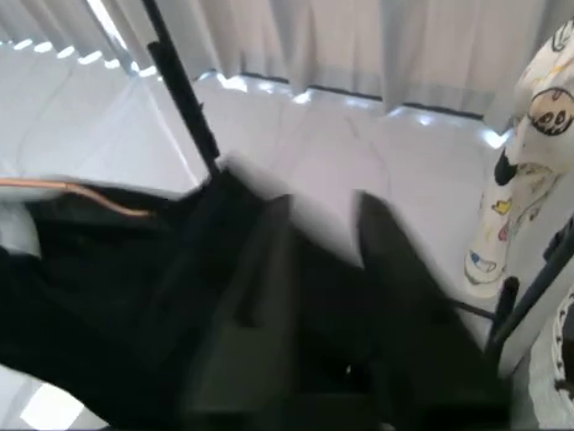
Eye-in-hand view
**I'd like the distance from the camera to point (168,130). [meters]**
The depth is 1.698 meters.

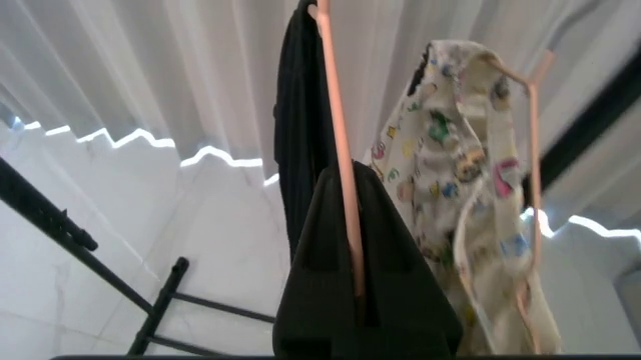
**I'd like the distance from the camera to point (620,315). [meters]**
The depth is 1.171 meters.

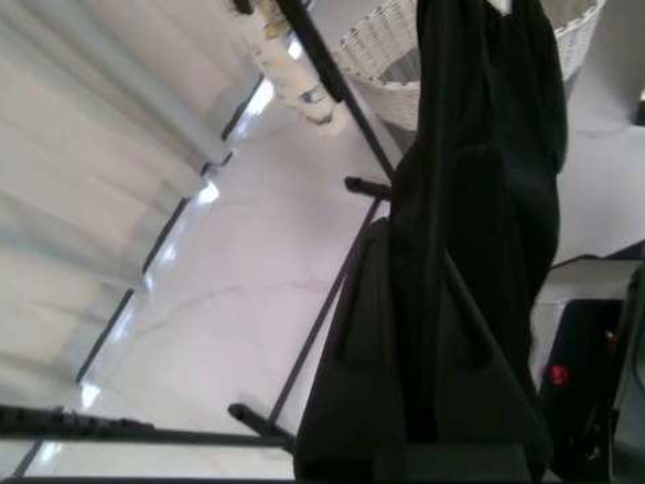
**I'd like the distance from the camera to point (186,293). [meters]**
The depth is 1.444 meters.

